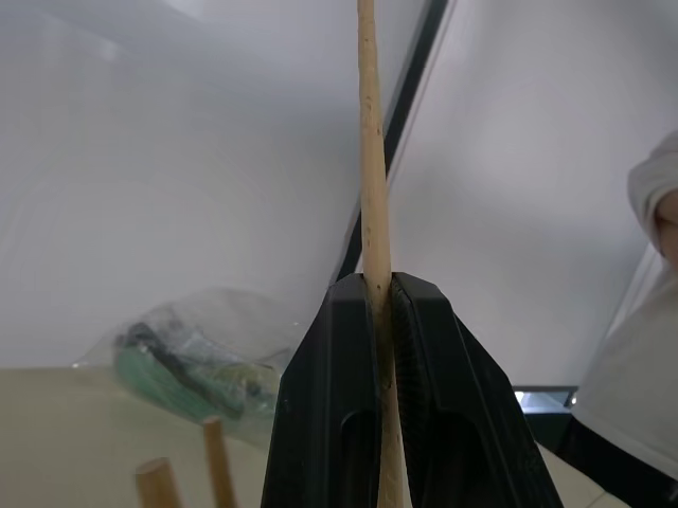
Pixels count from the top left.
Query: which one closer to camera, point [422, 298] or the upright chopstick near [373, 212]? If something is missing from the image, reply missing.
Result: point [422, 298]
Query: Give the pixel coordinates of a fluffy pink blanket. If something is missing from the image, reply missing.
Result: missing
